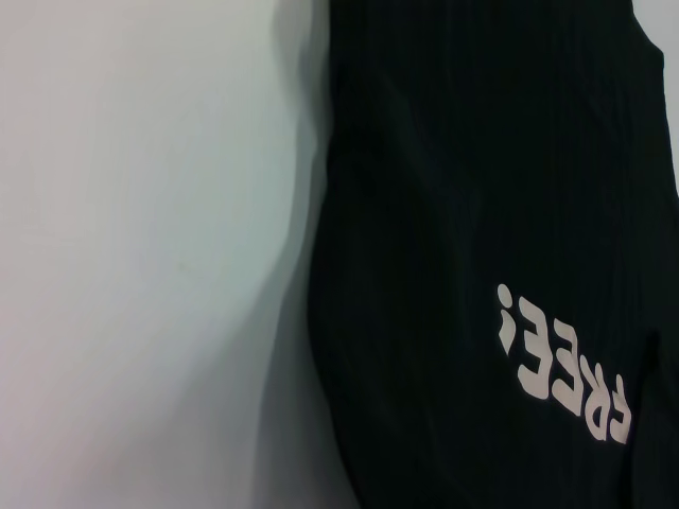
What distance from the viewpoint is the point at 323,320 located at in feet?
0.75

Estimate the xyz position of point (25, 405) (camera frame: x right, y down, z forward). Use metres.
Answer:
(-0.074, 0.036, 0.158)

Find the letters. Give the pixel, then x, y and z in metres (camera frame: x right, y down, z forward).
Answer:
(574, 373), at (0.144, 0.069, 0.387)

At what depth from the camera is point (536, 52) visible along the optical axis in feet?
1.52

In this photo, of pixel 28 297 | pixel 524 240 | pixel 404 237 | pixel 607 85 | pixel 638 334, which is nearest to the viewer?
pixel 28 297

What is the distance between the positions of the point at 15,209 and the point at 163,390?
0.208 ft

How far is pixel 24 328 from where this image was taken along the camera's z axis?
0.16 metres

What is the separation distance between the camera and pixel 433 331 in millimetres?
268

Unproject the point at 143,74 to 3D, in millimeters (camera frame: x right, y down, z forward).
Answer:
(-60, -59, 208)

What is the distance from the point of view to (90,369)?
172 millimetres

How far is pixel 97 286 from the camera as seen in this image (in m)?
0.18

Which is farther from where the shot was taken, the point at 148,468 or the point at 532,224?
the point at 532,224

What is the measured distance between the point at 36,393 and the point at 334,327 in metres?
0.10

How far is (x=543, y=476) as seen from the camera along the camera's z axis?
0.33 metres

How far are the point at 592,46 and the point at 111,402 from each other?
0.53 metres

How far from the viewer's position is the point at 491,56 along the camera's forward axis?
40.7cm

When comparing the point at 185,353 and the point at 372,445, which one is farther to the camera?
the point at 372,445

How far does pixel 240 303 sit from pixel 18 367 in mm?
73
